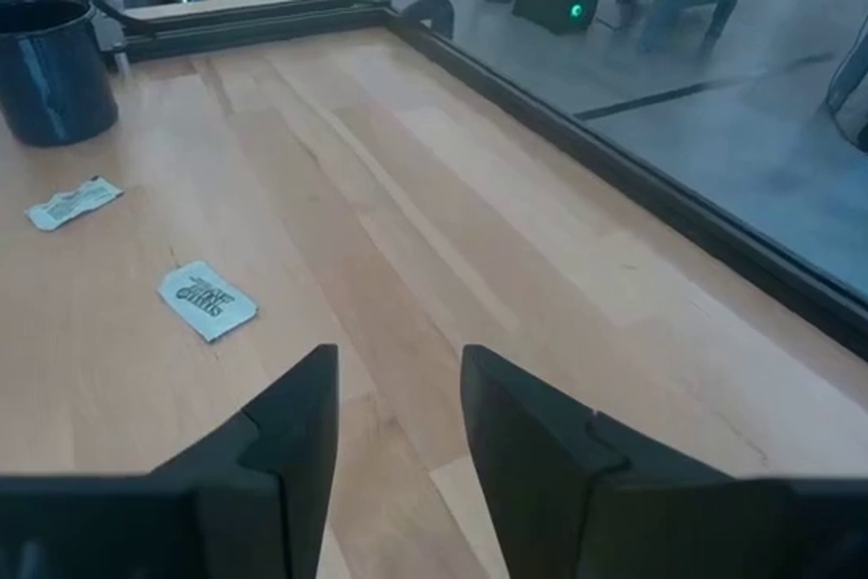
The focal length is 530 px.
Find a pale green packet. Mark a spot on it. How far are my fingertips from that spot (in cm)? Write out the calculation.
Where the fingertips would meet: at (411, 380), depth ≈ 10.9 cm
Pale green packet: at (204, 299), depth ≈ 30.6 cm
Forward = object depth − fingertip depth = 30.6 − 10.9 = 19.7 cm
Right of the fingertips ≈ -10.1 cm
Down from the fingertips ≈ -1.3 cm
Straight-line distance = √(forward² + right² + down²) = √(19.7² + (-10.1)² + (-1.3)²) = 22.2 cm
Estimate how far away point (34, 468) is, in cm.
22.9
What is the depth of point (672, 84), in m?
2.819
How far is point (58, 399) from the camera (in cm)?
25.5
